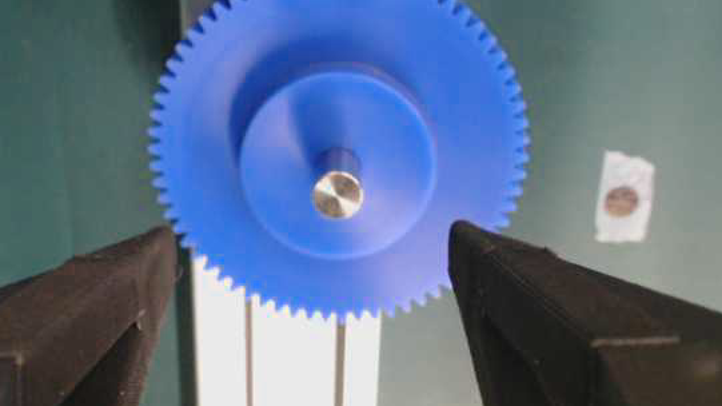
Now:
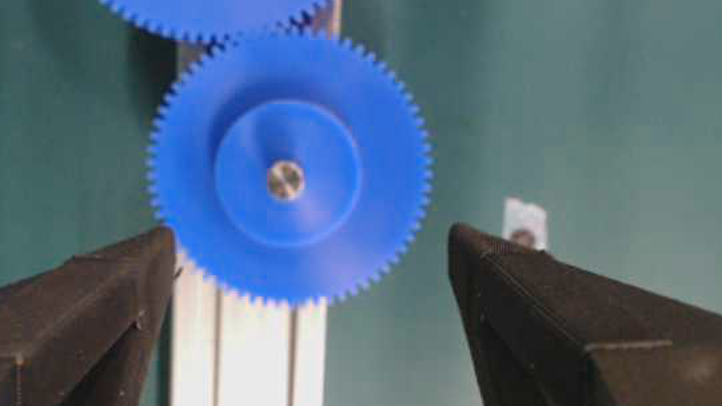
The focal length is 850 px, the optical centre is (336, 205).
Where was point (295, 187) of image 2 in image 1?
[351, 201]
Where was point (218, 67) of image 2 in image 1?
[239, 20]
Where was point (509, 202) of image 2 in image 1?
[609, 155]
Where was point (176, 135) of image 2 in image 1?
[186, 112]
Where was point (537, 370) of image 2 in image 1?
on the gripper
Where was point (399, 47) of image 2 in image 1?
out of view
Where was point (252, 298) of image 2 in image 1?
[293, 310]
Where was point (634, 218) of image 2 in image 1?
out of view
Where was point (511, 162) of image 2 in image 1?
[616, 108]
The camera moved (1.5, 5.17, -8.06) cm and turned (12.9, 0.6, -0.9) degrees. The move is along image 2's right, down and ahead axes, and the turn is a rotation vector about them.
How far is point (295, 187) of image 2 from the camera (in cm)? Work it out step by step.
Match in image 1: (351, 201)
Lens distortion: small
Without the rotation = (351, 201) rotated by (-12.9, -0.6, 0.9) degrees = (341, 396)
Parallax in y = 396 - 187 = 209 px
Pixels from centre = 396 - 205 = 191 px
Depth = (focal length × move down - pixels from centre × move ahead) / parallax = (850 × 5.17 - 191 × (-8.06)) / 209 = (4394.5 - (-1539.46)) / 209 = 5933.96 / 209 = 28.4 cm
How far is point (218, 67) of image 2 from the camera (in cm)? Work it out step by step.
Match in image 1: (239, 20)
Lens distortion: small
Without the rotation = (239, 20) rotated by (-12.9, -0.6, 0.9) degrees = (234, 213)
Parallax in y = 213 - 67 = 146 px
Pixels from centre = 213 - 205 = 8 px
Depth = (focal length × move down - pixels from centre × move ahead) / parallax = (850 × 5.17 - 8 × (-8.06)) / 146 = (4394.5 - (-64.48)) / 146 = 4458.98 / 146 = 30.5 cm
